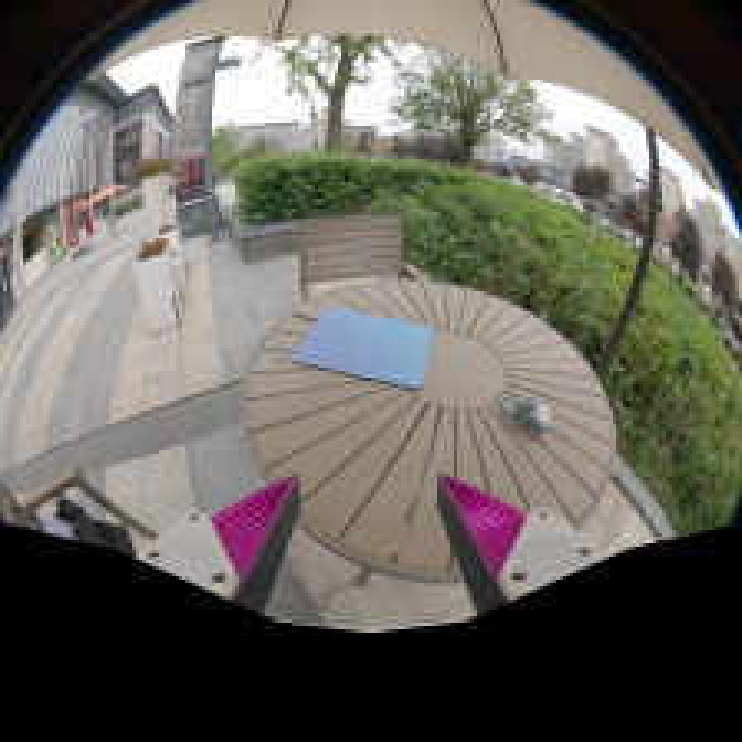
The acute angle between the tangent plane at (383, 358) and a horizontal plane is 1 deg.
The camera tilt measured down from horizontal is 42 deg.
